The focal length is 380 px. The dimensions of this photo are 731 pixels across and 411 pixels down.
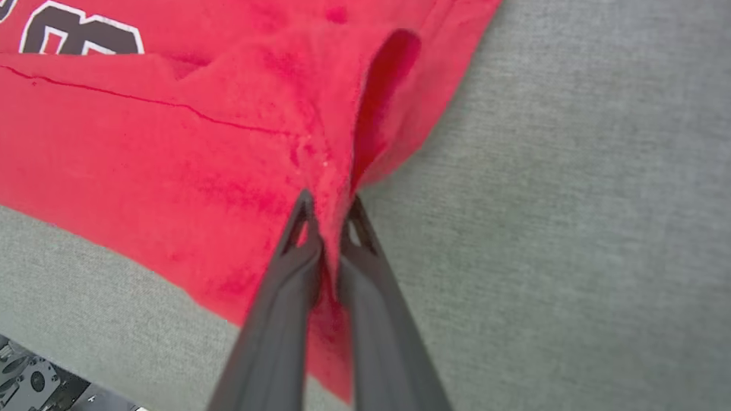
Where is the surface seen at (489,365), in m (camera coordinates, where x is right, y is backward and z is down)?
(0.044, -0.142, 0.057)

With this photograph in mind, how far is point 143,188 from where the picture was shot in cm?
15.4

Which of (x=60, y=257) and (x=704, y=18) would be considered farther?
(x=60, y=257)

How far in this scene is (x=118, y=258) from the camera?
0.547 feet

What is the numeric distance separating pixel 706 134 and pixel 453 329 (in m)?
0.10

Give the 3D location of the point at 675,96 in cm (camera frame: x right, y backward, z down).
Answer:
(10.0, -12.6, -3.5)

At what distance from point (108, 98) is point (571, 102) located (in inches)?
7.37

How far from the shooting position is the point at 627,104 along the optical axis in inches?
5.03

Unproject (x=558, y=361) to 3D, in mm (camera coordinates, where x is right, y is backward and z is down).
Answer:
(65, -138, 53)

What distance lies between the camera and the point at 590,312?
0.14 meters

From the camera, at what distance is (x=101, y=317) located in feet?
0.57

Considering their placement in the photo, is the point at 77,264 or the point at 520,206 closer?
the point at 520,206

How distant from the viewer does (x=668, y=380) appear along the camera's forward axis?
0.13 metres

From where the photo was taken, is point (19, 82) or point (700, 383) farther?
point (19, 82)

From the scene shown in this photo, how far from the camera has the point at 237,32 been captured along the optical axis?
148mm

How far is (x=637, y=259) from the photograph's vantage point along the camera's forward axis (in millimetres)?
131

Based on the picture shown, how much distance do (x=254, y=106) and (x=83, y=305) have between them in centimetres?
13.8

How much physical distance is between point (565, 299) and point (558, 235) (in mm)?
22

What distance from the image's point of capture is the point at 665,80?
12.6cm

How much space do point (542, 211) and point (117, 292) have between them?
0.612 feet

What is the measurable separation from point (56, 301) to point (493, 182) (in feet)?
0.71
